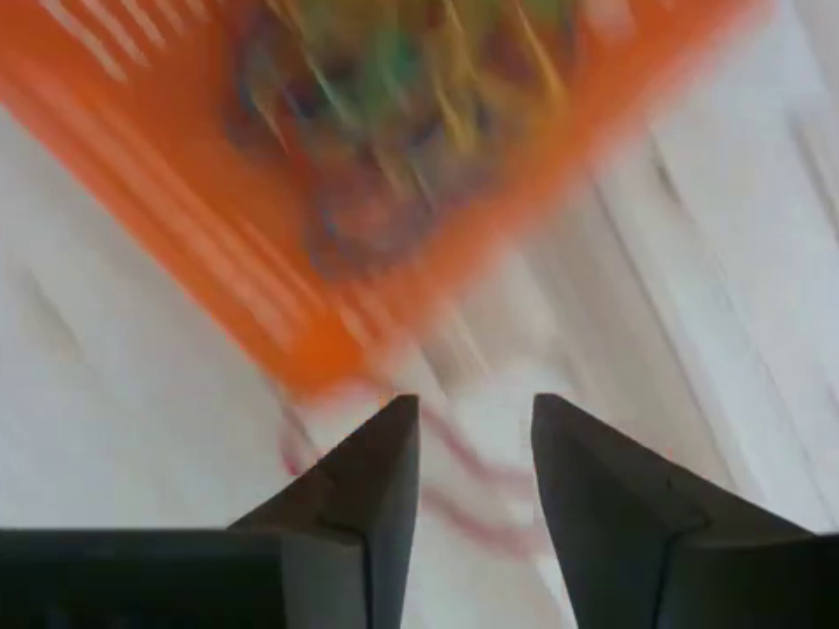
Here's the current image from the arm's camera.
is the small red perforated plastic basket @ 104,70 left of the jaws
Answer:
Yep.
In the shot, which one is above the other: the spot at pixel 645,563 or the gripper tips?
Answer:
The gripper tips appear above the spot at pixel 645,563 in the shot.
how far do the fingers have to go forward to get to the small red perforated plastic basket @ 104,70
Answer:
7.8 cm in the pointing direction.
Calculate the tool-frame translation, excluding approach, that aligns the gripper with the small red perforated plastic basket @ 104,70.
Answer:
The gripper should go 10.2 cm to the left and 6.6 cm up.
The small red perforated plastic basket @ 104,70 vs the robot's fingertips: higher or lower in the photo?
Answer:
In the photo, the small red perforated plastic basket @ 104,70 appears higher than the robot's fingertips.
